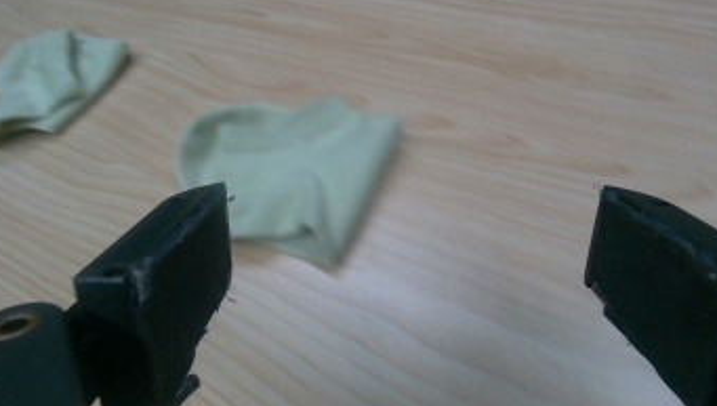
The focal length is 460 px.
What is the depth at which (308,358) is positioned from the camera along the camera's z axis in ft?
0.57

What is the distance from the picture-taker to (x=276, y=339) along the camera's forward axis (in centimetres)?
17.9

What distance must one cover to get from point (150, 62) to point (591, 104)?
0.28 metres

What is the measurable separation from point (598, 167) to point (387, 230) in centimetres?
10.3

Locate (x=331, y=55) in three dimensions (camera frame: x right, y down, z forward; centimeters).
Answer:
(-1.7, -9.4, 29.0)

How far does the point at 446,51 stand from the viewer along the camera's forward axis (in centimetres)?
27.7

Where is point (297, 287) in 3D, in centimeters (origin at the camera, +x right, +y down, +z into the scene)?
(-2.5, 3.5, 19.2)

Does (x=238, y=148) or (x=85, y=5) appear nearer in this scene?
(x=238, y=148)

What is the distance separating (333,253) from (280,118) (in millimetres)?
92

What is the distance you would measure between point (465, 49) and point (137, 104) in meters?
0.21

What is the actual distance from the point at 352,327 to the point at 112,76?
0.24 metres

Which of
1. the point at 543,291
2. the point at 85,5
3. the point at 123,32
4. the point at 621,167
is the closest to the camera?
the point at 543,291

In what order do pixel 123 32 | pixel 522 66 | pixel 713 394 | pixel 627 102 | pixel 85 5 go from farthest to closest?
pixel 85 5 > pixel 123 32 > pixel 522 66 > pixel 627 102 > pixel 713 394

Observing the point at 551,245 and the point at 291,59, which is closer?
the point at 551,245

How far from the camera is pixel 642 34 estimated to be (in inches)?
10.47

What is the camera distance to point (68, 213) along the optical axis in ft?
0.77

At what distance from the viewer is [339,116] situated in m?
0.24

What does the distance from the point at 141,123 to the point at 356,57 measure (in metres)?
0.14

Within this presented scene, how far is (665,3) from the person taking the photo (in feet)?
0.93

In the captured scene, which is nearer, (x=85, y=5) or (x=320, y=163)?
(x=320, y=163)

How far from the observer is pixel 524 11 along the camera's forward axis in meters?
0.29

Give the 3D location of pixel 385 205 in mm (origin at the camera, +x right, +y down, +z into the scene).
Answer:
(13, 1, 212)

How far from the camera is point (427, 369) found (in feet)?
0.54
